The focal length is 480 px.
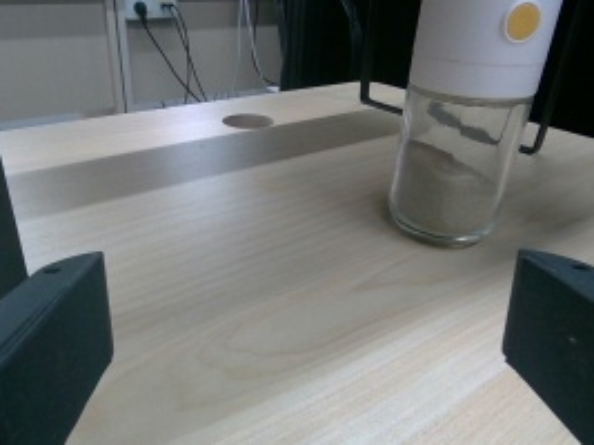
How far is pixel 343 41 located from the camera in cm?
133.8

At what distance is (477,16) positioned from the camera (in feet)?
0.591

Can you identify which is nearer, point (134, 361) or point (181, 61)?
point (134, 361)

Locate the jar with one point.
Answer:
(466, 114)

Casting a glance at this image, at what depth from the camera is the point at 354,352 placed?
0.520ft

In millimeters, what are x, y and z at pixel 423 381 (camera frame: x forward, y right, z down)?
(149, 39, 49)

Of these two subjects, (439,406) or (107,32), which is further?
(107,32)

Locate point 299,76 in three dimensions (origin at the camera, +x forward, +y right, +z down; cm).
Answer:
(142.7, 0.4, -42.3)

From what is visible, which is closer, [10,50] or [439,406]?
[439,406]

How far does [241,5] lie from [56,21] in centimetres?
53.3

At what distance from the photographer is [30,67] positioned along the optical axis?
3.959 feet

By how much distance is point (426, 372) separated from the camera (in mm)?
153

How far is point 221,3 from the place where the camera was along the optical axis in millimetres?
1430

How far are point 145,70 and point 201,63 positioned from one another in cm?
17.6

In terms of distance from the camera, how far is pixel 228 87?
155.8cm

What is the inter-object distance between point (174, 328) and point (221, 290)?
1.06 inches

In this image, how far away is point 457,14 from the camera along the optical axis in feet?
0.600

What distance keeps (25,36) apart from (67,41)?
0.100m
